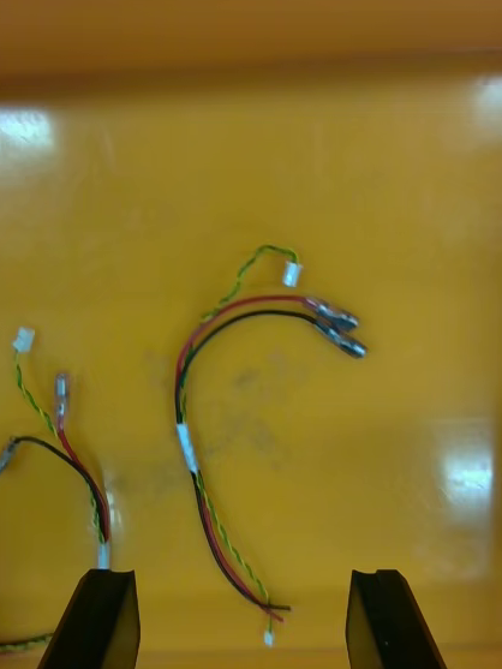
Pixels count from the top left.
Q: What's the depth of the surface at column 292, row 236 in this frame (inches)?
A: 7 inches.
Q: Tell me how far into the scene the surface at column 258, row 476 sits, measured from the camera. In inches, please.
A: 8 inches.
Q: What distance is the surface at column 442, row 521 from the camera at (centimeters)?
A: 21 centimeters.
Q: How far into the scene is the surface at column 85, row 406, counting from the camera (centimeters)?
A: 19 centimeters.
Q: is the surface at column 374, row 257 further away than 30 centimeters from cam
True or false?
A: False.
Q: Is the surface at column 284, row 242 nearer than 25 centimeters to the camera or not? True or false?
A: True.
